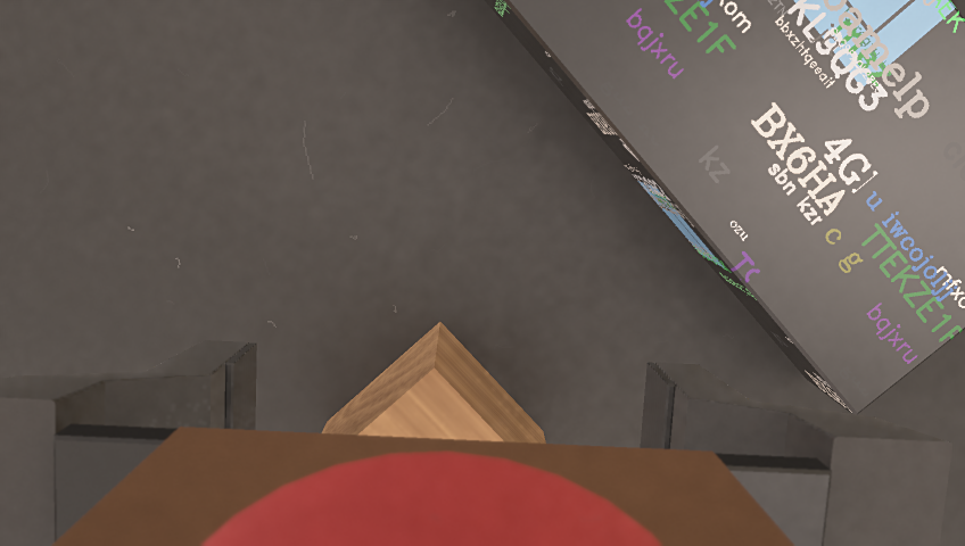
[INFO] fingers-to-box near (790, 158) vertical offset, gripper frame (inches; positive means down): -2.1
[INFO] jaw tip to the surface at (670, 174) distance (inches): 2.7
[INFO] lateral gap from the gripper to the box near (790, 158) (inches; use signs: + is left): -2.9
